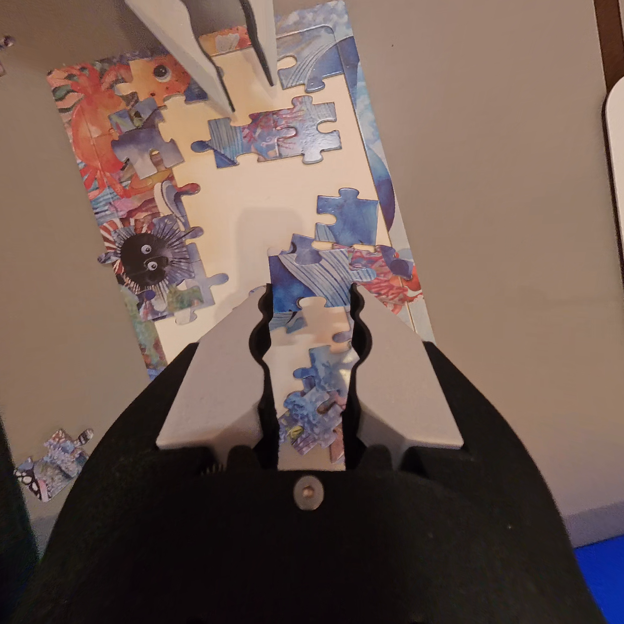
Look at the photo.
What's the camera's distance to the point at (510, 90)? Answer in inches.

7.9 in

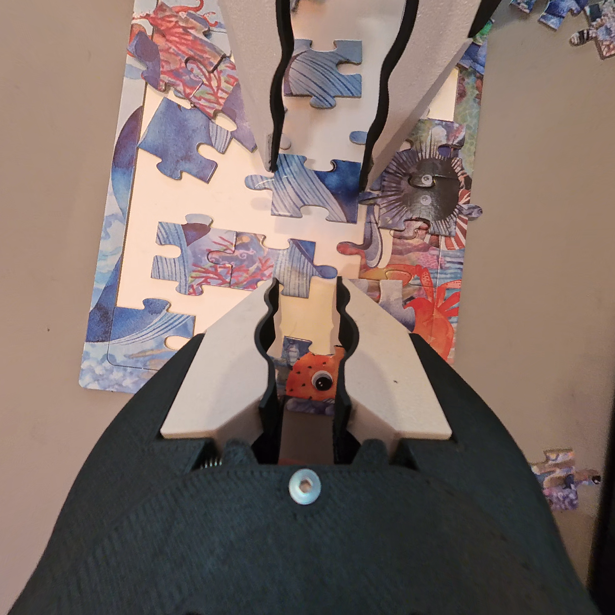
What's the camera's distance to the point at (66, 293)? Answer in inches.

6.0 in

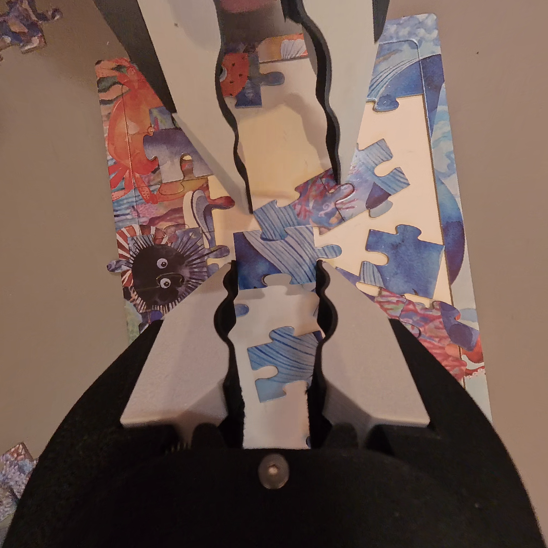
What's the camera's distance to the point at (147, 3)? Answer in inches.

3.7 in

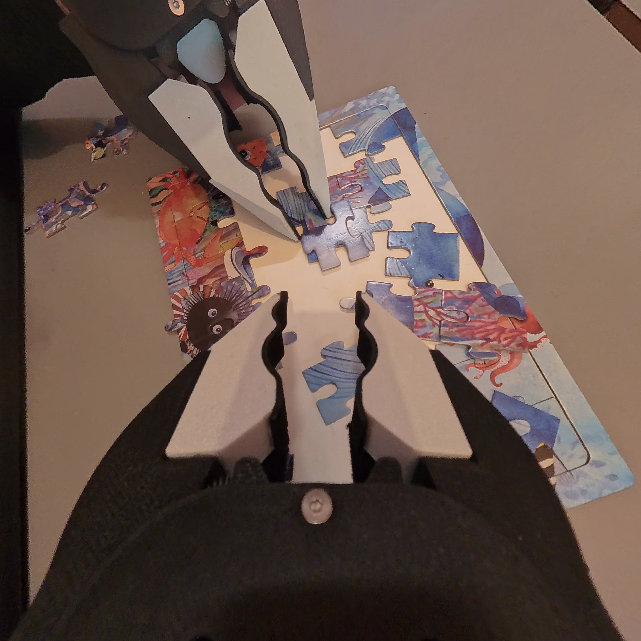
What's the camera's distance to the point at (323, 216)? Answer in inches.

7.4 in

